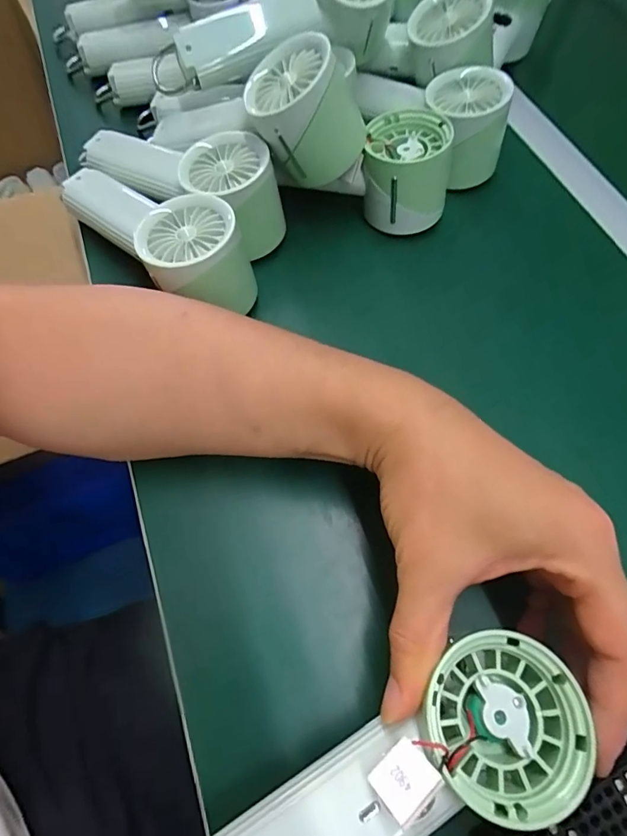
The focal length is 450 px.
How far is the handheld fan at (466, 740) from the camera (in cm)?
16.6
